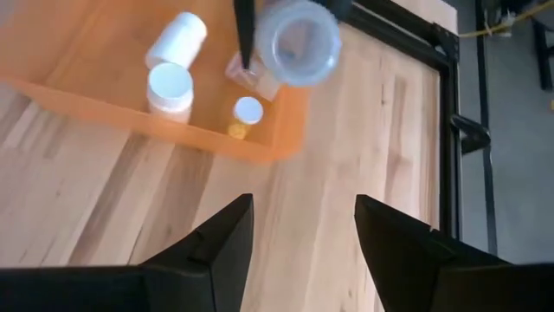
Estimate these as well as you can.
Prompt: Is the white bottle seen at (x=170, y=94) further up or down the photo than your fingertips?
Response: up

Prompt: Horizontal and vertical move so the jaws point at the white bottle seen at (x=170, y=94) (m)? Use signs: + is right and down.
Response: -0.104, -0.022

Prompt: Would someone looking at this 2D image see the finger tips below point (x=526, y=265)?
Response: no

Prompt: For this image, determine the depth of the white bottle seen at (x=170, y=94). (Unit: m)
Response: 0.235

